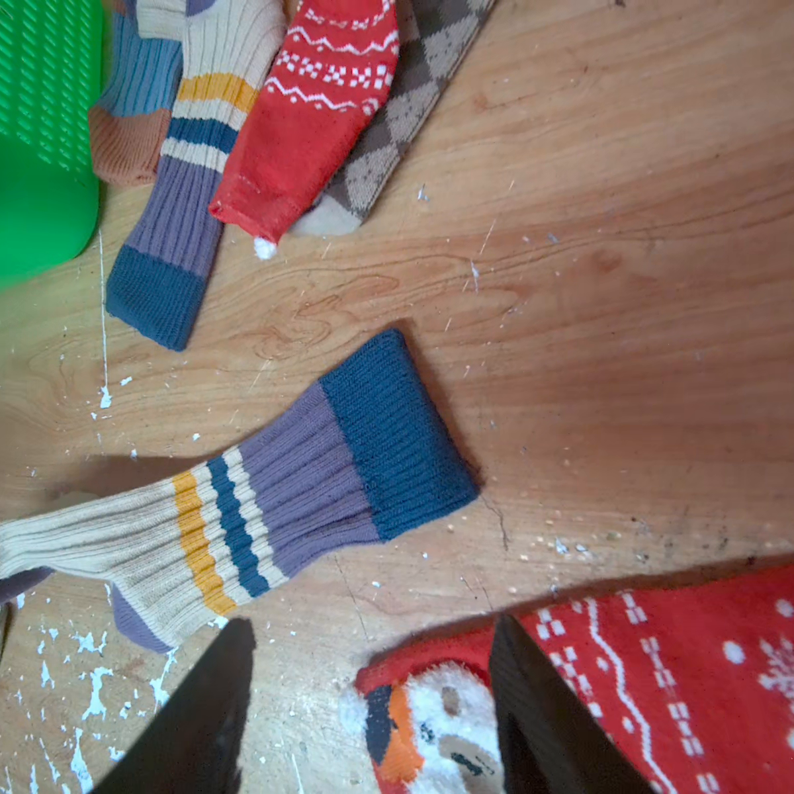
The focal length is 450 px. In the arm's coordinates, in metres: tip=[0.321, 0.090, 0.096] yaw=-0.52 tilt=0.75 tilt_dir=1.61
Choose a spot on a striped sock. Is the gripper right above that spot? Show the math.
Striped sock: pixel (159, 274)
Going straight down, the gripper lands at: (475, 564)
Error right in the image ~ -0.181 m
Error up in the image ~ 0.137 m
Image right, in the arm's axes = (cos(yaw), sin(yaw)) = (cos(-0.52), sin(-0.52)) = (0.868, -0.497)
Image up, in the arm's axes = (-sin(yaw), cos(yaw)) = (0.497, 0.868)
Move = error right * image right + error up * image up = -0.181 * (0.868, -0.497) + 0.137 * (0.497, 0.868) = (-0.089, 0.209) m
Target = tip + move = (0.321, 0.090) + (-0.089, 0.209) = (0.232, 0.299) m
Distance to move = sqrt((-0.089)**2 + 0.209**2) = 0.227 m
Lined up (within 0.02 m)? 0.227 >= 0.02, so no
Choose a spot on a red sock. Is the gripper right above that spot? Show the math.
Red sock: pixel (327, 87)
Going straight down, the gripper lands at: (475, 564)
Error right in the image ~ -0.060 m
Error up in the image ~ 0.199 m
Image right, in the arm's axes = (cos(yaw), sin(yaw)) = (cos(-0.52), sin(-0.52)) = (0.868, -0.497)
Image up, in the arm's axes = (-sin(yaw), cos(yaw)) = (0.497, 0.868)
Move = error right * image right + error up * image up = -0.060 * (0.868, -0.497) + 0.199 * (0.497, 0.868) = (0.047, 0.203) m
Target = tip + move = (0.321, 0.090) + (0.047, 0.203) = (0.368, 0.293) m
Distance to move = sqrt(0.047**2 + 0.203**2) = 0.208 m
Lined up (within 0.02 m)? 0.208 >= 0.02, so no
